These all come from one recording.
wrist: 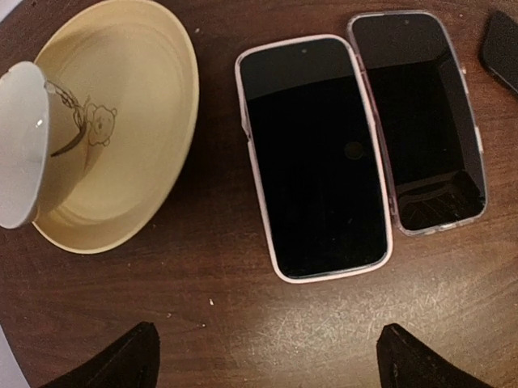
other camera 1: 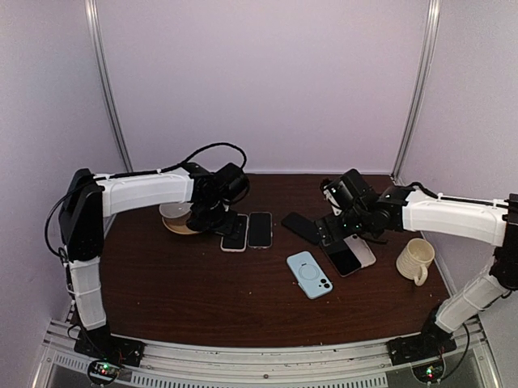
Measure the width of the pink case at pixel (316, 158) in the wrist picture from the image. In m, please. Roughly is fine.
0.08
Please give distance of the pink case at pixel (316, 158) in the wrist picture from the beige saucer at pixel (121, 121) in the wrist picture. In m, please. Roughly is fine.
0.14
